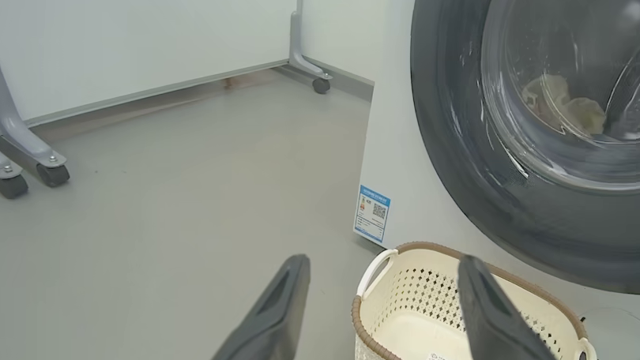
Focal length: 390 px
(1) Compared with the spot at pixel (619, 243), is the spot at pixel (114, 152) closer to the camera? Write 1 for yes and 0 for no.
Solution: 0
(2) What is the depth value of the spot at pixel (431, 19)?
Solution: 482 millimeters
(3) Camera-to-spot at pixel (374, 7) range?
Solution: 1337 millimeters
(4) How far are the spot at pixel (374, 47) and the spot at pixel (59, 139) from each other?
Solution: 977 millimeters
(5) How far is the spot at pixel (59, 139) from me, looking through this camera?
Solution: 1121 millimeters
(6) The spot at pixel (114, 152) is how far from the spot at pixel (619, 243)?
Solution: 1114 millimeters
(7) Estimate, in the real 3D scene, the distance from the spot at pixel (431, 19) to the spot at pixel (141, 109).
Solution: 1069 millimeters
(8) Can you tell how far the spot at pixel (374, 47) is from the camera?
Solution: 1382 millimeters
